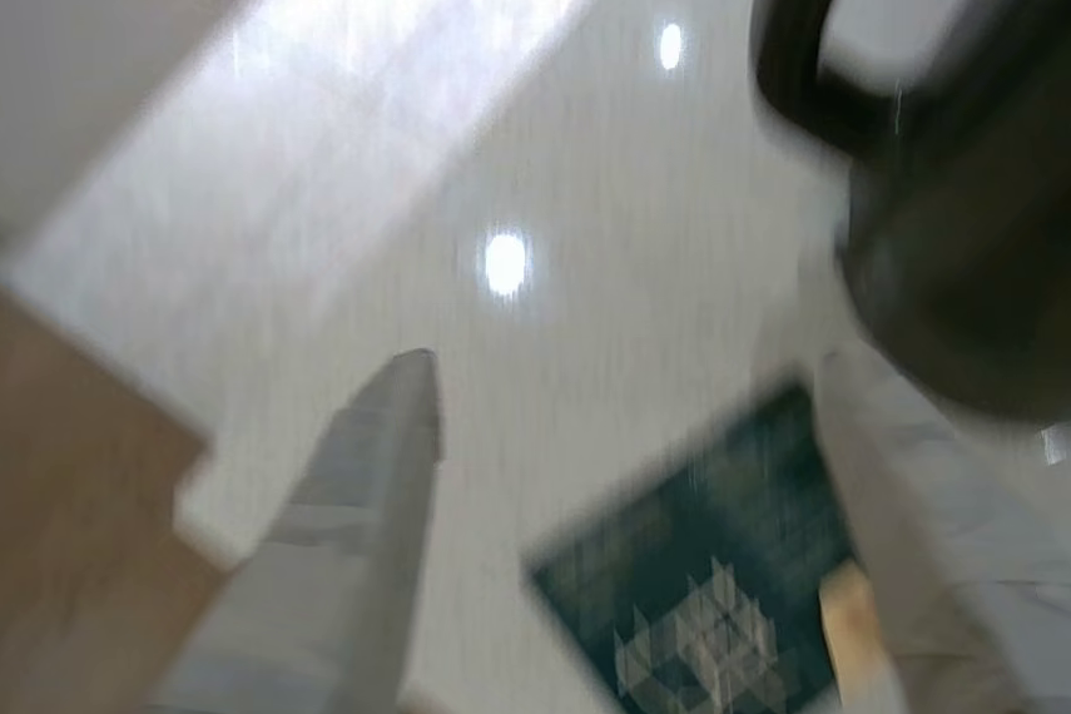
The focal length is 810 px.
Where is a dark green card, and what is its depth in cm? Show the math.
Position in the image: (679, 585)
Edges: (662, 477), (813, 700)
Size in the image = sqrt((813 - 662)^2 + (700 - 477)^2) = 269 px
Actual size: about 10.1 cm
Distance from the camera = focal length * actual size / size in the image = 810 * 10.1 / 269 = 30.4 cm
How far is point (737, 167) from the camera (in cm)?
37.1
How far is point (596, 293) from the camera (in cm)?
35.5
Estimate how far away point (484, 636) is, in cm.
31.5
